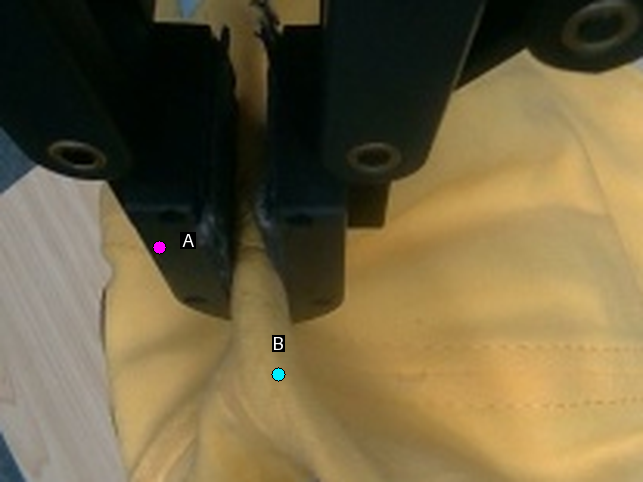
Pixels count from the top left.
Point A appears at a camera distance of 87mm.
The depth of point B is 93mm.
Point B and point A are 24mm apart.
